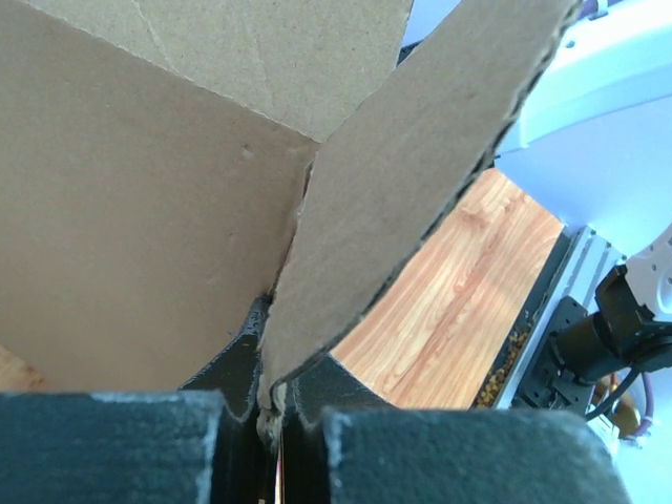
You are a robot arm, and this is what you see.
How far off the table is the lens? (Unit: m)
0.348 m
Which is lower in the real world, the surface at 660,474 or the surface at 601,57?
the surface at 660,474
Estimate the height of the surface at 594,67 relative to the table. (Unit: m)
0.285 m
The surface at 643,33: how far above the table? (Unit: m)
0.306 m
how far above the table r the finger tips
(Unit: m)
0.225 m
